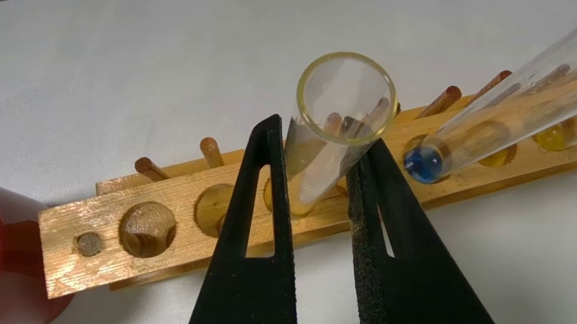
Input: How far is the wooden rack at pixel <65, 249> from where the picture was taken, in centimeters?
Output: The range from the camera to the wooden rack at pixel <65, 249> is 15.9 centimeters.
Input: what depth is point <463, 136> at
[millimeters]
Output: From where the picture was taken, point <463, 136> is about 146 millimeters away.
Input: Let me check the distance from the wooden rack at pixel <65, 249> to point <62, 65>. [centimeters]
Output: The Euclidean distance from the wooden rack at pixel <65, 249> to point <62, 65> measures 17.1 centimeters.
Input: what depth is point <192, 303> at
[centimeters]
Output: In this image, the depth of point <192, 303> is roughly 23.9 centimeters.
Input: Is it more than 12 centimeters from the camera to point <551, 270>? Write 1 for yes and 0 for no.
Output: 1
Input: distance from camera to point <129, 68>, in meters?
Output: From where the picture was taken, point <129, 68> is about 0.280 meters away.
